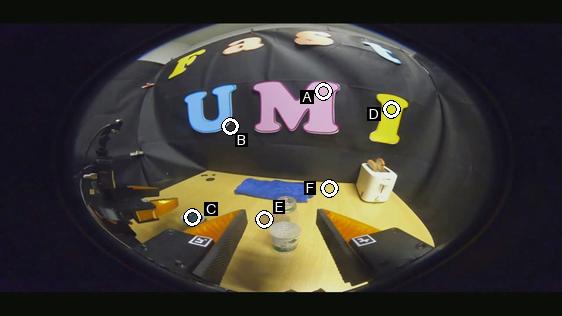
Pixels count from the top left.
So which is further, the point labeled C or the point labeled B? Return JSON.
{"result": "point labeled B"}
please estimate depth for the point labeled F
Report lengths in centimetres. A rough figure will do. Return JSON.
{"result_cm": 68}
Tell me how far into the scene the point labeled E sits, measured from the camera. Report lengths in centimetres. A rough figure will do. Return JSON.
{"result_cm": 47}
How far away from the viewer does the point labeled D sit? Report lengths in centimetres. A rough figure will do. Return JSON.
{"result_cm": 46}
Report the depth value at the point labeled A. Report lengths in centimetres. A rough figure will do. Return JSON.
{"result_cm": 52}
